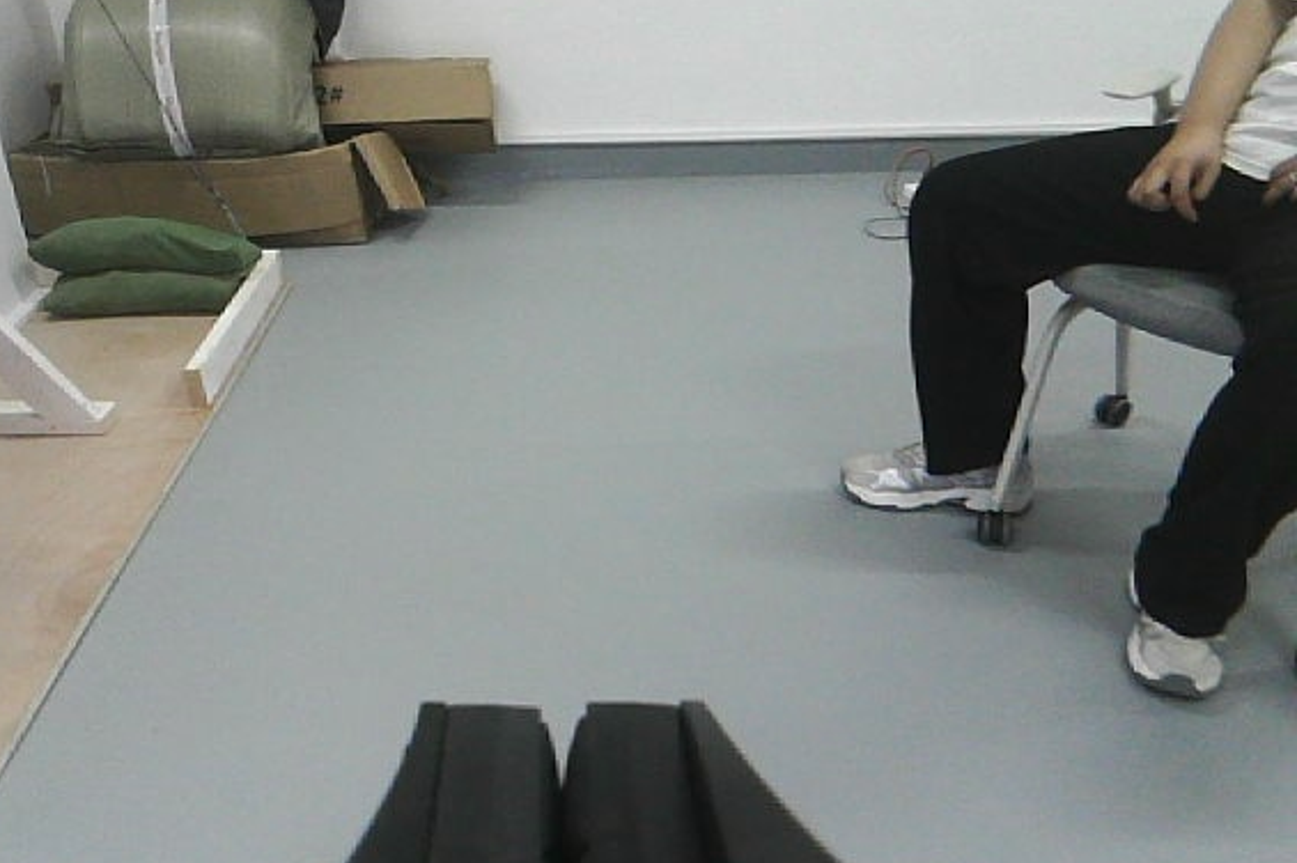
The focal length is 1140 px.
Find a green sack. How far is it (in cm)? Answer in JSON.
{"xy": [86, 246], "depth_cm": 250.3}
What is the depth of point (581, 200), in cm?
326.0
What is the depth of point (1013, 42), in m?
3.228
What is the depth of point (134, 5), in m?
2.782
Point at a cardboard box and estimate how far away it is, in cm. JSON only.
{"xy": [428, 102], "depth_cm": 306.0}
